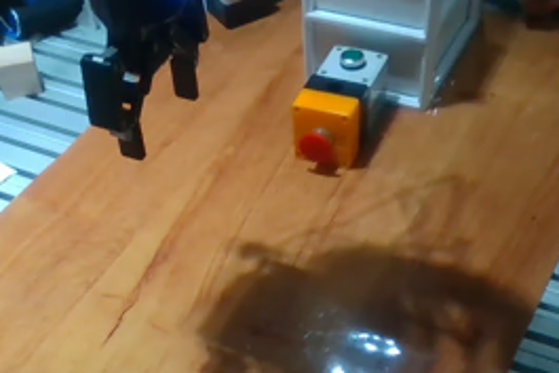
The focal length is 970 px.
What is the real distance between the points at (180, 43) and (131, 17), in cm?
7.6
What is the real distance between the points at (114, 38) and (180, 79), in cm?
11.9
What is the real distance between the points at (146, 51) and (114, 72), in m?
0.043
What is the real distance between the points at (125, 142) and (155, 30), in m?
0.091
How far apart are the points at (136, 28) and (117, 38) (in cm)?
2.0
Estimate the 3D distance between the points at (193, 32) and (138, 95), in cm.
10.7
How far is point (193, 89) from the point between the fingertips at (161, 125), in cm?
4.6
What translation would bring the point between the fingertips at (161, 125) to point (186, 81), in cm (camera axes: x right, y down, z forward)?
2.1, -4.1, 1.1
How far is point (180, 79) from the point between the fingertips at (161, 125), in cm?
4.7
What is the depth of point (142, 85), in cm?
76.1
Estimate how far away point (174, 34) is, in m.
0.773
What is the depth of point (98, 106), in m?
0.756
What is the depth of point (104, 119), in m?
0.758
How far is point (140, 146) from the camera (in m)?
0.796
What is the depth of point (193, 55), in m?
0.826
